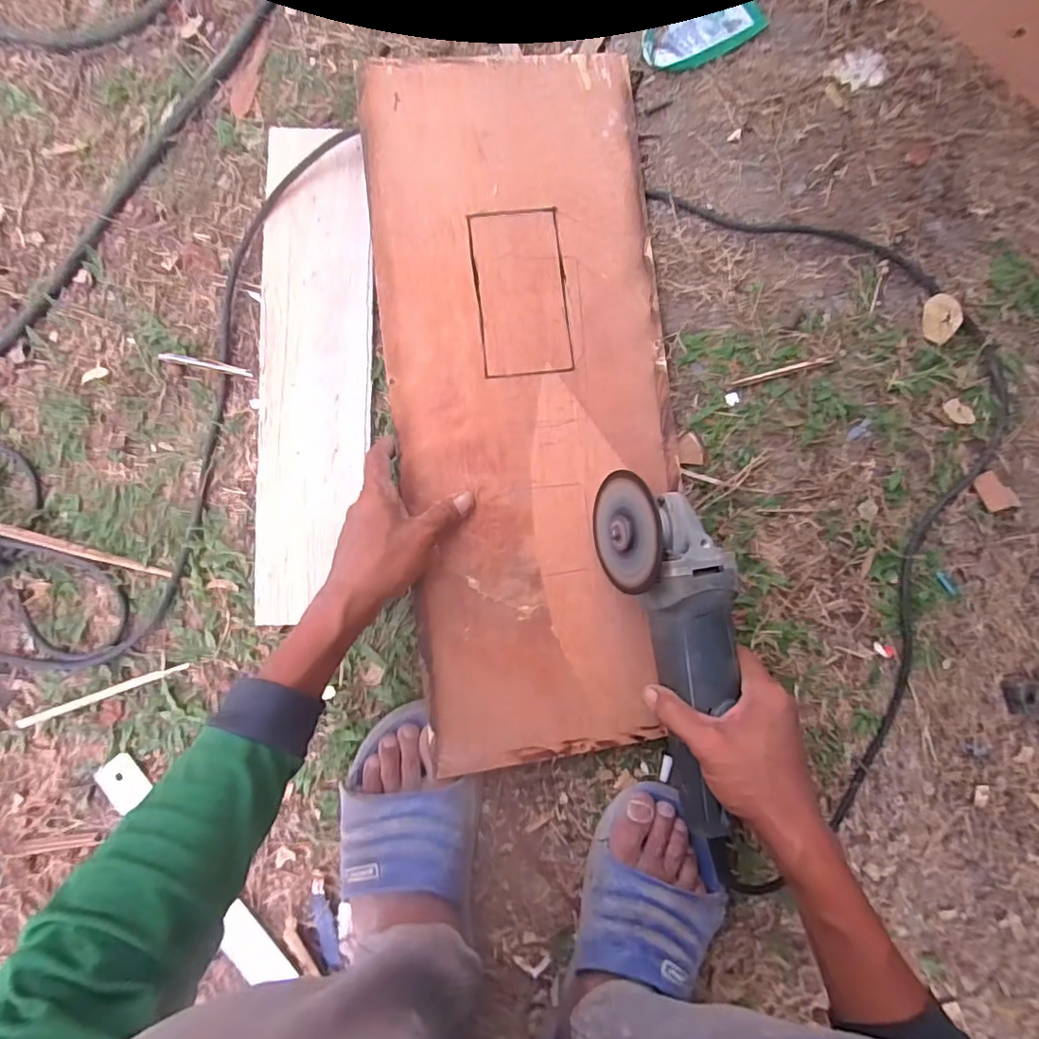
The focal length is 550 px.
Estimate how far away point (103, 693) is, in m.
0.502
